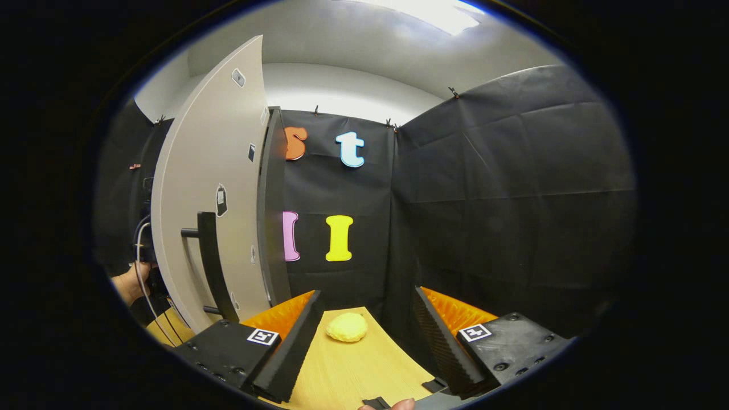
Prompt: Is it more than 0.2m from the camera to pixel (250,159)?
[A] No
[B] Yes
Response: [B]

Prompt: Is it more than 1m from the camera to pixel (459,294)?
[A] No
[B] Yes
Response: [A]

Prompt: Is it more than 0.6m from the camera to pixel (378,287)?
[A] No
[B] Yes
Response: [B]

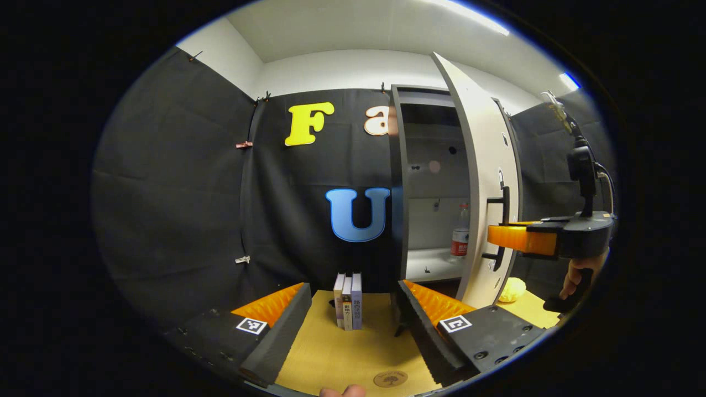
Prompt: Is it more than 0.3m from the camera to the bottle @ (460,234)?
[A] Yes
[B] No
Response: [A]

Prompt: Is it more than 0.28m from the camera to pixel (383,332)?
[A] Yes
[B] No
Response: [A]

Prompt: Is it more than 0.5m from the camera to pixel (323,317)?
[A] Yes
[B] No
Response: [A]

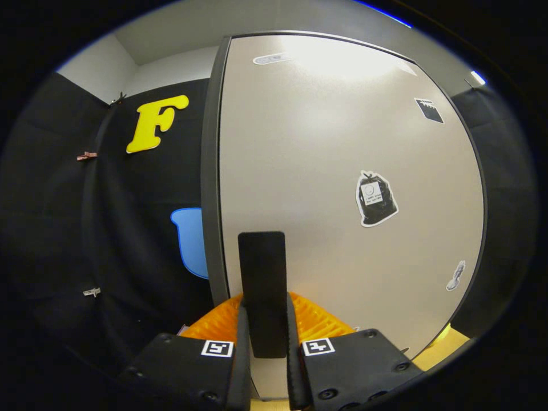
Prompt: Is it more than 0.3m from the camera to the cabinet door @ (343,171)?
[A] Yes
[B] No
Response: [B]

Prompt: Is it more than 0.1m from the camera to pixel (277,85)?
[A] Yes
[B] No
Response: [A]

Prompt: Is it more than 0.1m from the camera to pixel (410,194)?
[A] No
[B] Yes
Response: [B]

